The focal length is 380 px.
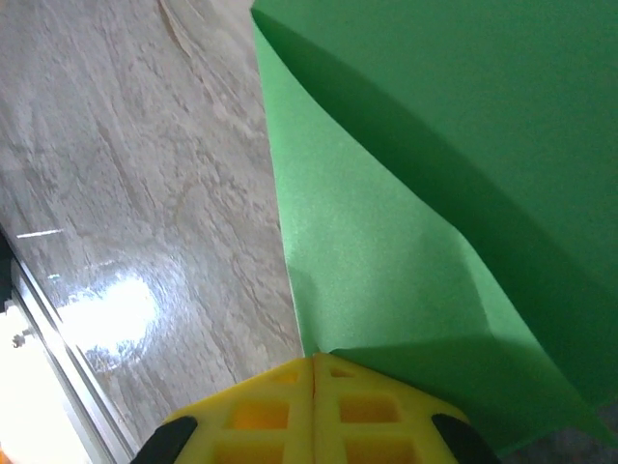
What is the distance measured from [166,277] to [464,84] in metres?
0.11

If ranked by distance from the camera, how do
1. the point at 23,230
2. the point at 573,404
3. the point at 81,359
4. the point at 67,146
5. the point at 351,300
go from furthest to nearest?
the point at 23,230
the point at 81,359
the point at 67,146
the point at 351,300
the point at 573,404

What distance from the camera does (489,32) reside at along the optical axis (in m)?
0.06

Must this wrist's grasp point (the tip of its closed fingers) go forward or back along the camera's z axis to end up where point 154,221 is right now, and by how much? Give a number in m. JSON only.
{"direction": "forward", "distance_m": 0.039}

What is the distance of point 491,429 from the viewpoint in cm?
6.8

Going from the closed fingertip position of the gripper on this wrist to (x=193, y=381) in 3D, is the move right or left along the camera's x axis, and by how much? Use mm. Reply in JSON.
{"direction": "left", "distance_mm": 44}

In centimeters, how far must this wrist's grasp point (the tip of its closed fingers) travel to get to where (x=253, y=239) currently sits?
3.8

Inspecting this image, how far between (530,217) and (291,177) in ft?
0.16

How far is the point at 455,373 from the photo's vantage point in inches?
2.74

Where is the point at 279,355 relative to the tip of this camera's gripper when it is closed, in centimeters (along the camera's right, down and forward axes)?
(-1.0, -0.1, 1.1)

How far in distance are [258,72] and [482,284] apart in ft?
0.22

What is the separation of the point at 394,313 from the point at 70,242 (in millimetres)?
176

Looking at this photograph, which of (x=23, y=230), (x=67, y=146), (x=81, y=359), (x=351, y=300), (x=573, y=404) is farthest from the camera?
(x=23, y=230)

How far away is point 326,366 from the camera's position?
8.3 cm

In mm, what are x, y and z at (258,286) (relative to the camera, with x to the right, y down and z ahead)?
(-14, 15, 105)

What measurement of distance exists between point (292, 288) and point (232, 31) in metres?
0.07

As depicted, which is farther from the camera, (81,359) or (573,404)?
(81,359)

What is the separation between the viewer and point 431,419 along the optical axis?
6.2 centimetres

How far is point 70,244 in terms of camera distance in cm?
18.7

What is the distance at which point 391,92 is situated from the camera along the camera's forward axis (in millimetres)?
70

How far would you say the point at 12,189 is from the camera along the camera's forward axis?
9.11 inches

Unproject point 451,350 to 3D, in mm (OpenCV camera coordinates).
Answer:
(26, 22, 69)

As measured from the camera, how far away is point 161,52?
111 mm

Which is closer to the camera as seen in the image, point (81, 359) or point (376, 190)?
point (376, 190)

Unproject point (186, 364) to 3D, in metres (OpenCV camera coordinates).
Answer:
(-0.045, 0.048, 0.137)

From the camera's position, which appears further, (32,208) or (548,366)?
(32,208)

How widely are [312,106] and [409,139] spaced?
0.02 metres
